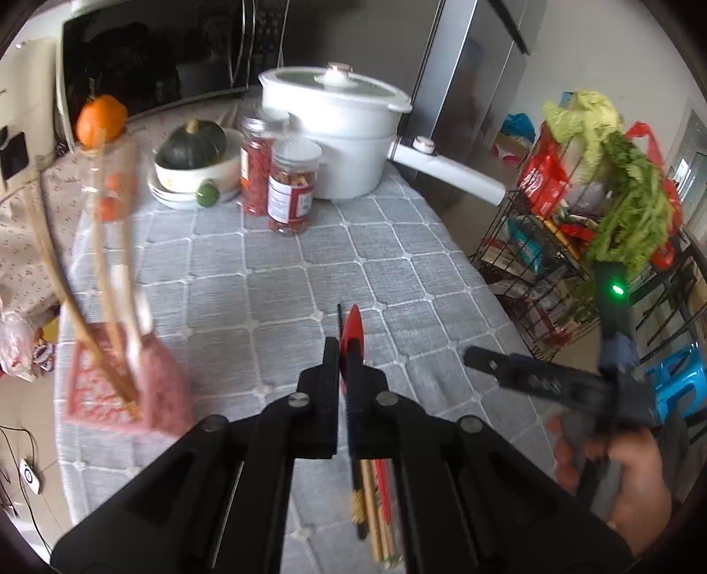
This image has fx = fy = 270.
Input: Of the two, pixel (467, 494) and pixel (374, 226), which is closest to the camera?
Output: Pixel (467, 494).
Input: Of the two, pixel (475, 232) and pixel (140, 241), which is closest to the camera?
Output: Pixel (140, 241).
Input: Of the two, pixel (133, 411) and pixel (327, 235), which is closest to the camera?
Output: Pixel (133, 411).
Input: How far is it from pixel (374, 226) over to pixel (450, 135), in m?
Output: About 0.412 metres.
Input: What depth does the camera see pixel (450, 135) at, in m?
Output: About 0.585 metres.
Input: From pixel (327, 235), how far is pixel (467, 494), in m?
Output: About 0.348 metres.
